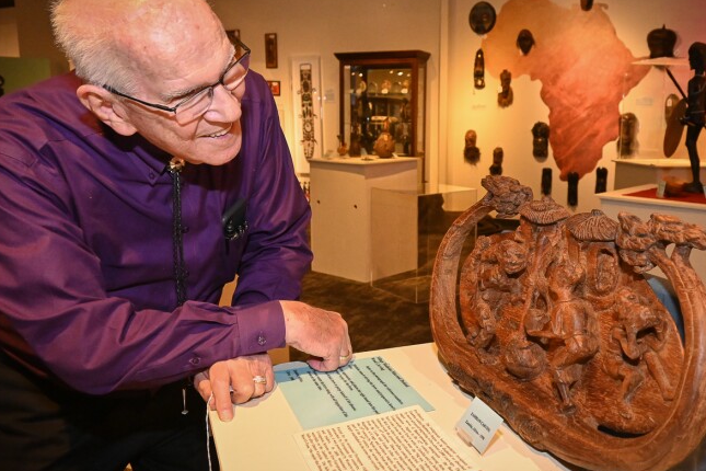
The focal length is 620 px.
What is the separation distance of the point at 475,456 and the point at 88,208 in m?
0.87

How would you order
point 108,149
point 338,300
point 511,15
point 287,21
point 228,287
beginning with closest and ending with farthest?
1. point 108,149
2. point 228,287
3. point 338,300
4. point 511,15
5. point 287,21

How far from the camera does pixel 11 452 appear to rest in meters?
1.36

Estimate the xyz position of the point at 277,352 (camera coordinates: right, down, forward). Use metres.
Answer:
(-0.36, 0.56, 3.04)

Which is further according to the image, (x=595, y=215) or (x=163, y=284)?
(x=163, y=284)

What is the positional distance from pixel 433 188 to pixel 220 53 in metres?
3.91

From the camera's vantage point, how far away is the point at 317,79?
310 inches

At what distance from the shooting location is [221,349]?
1.20 meters

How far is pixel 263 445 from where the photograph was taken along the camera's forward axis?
117 centimetres

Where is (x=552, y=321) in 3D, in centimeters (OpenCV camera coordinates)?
(35, 15, 107)

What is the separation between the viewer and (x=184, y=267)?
1.38 meters

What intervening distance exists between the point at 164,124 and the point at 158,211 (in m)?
0.26

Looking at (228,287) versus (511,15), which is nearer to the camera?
(228,287)

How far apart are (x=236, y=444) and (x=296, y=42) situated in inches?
289

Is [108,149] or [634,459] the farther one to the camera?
[108,149]

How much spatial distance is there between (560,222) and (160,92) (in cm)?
75

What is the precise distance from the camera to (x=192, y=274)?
141 cm

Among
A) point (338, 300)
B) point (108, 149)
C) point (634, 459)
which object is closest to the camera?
point (634, 459)

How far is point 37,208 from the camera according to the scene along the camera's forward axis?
1.13 m

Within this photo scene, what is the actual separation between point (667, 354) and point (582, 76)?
583 cm

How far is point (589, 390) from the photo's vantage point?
102cm

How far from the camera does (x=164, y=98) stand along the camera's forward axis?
3.54 feet

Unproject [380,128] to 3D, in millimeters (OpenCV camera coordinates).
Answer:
(322, -1241, 7173)
